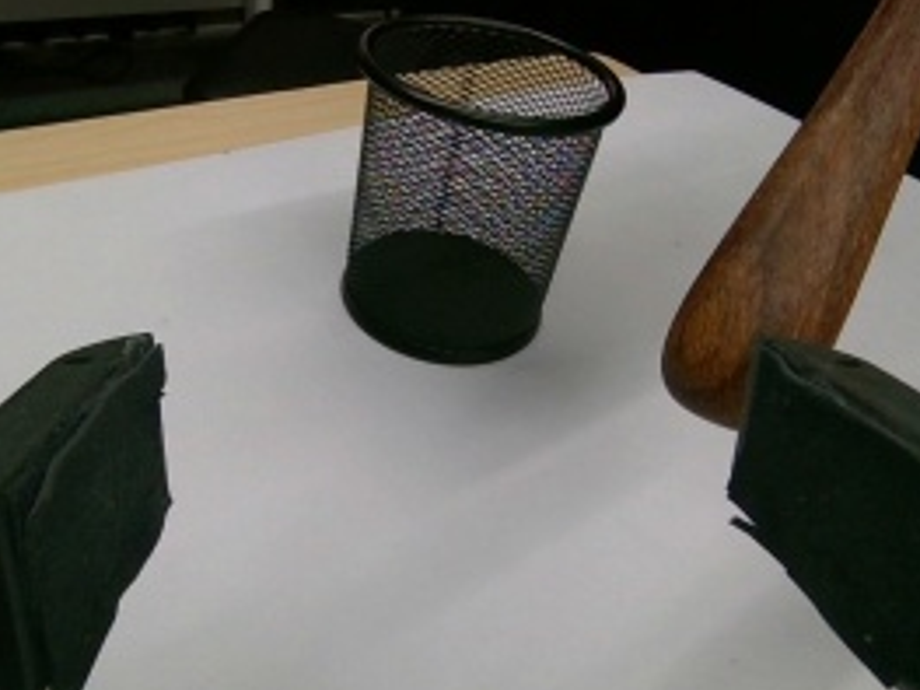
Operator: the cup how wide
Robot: Probably around 7.5 centimetres.
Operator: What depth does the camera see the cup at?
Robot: Close to 22.2 centimetres.
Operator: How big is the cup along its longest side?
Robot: It's about 12.6 centimetres long.
